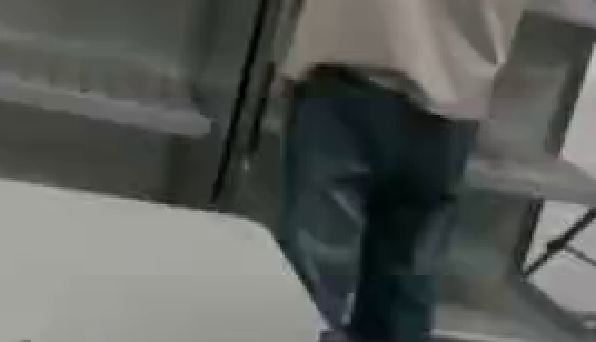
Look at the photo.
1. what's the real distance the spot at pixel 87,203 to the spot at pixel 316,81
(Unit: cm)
Around 46.0 cm.
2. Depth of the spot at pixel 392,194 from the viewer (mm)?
Around 1091 mm.
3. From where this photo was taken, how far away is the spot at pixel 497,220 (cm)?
Around 163.0 cm.
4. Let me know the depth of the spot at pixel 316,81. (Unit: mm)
Around 1030 mm.
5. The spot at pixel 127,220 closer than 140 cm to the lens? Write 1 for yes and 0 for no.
1
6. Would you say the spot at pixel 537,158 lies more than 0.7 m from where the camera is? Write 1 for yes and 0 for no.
1
